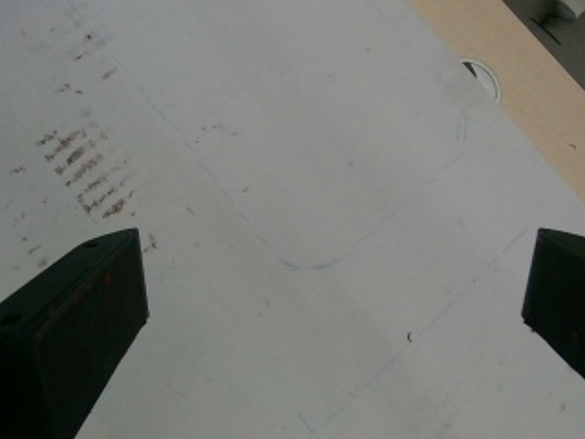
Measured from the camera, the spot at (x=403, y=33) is 12.1 in away.
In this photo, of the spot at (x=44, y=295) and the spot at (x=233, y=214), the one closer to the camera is the spot at (x=44, y=295).
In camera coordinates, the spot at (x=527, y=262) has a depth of 11.1 in.
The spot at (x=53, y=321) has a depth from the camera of 2.4 in.
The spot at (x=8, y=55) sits 10.7 in from the camera.
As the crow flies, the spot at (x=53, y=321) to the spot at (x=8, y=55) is 11.5 in.
